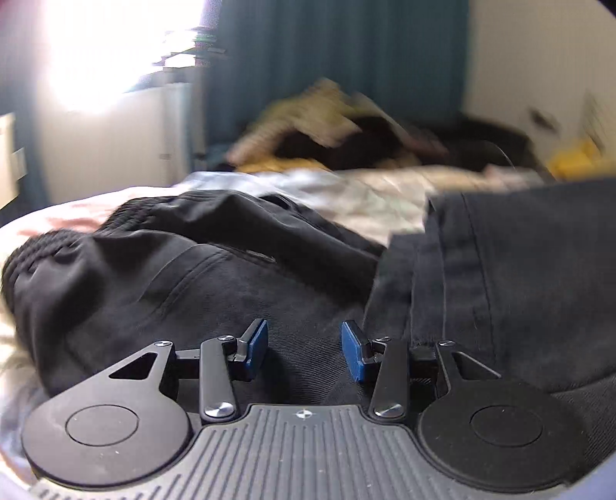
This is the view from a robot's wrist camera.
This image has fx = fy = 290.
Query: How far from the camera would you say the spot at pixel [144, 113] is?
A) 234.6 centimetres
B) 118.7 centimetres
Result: B)
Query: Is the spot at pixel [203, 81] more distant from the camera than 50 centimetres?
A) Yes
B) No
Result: A)
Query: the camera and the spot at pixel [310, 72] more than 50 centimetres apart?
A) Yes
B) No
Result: A)
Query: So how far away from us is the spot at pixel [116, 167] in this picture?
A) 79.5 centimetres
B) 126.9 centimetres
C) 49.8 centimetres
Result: B)
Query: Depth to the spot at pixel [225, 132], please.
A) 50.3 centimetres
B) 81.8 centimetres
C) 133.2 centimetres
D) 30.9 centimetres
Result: C)
